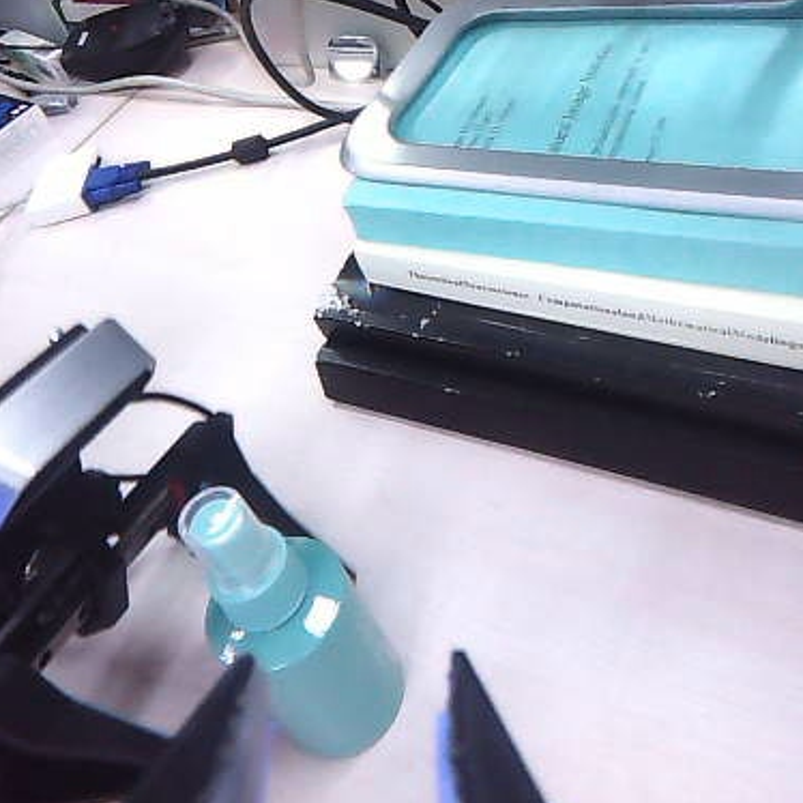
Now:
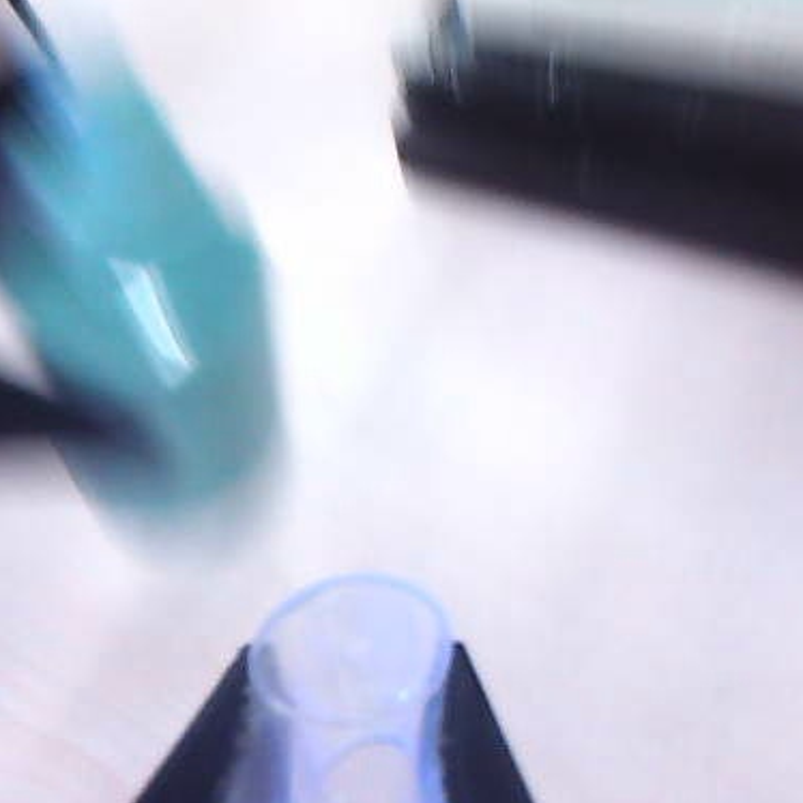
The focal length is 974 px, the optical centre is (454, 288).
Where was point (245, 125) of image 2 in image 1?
[221, 366]
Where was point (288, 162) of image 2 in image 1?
[254, 394]
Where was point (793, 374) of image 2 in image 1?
[603, 538]
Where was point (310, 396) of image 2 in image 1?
hidden
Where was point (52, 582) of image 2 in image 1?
hidden
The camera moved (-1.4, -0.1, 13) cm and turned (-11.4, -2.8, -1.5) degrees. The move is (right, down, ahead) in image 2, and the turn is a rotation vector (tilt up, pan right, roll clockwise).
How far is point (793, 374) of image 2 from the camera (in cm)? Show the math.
Same point in image 1: (603, 538)
Lens distortion: small
With the camera's turn undone = (603, 538) rotated by (11.4, 2.8, 1.5) degrees = (643, 344)
Parallax in x = 643 - 793 = -150 px
Pixels from centre = 643 - 454 = 189 px
Depth = (focal length * move right - pixels from centre * move ahead) / parallax = (974 * (-1.4) - 189 * 13) / (-150) = (-1363.6 - 2457) / (-150) = -3820.6 / (-150) = 25.5 cm
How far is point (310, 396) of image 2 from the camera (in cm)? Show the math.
Same point in image 1: hidden, so can't triangulate
Depth by eye: about 29.4 cm
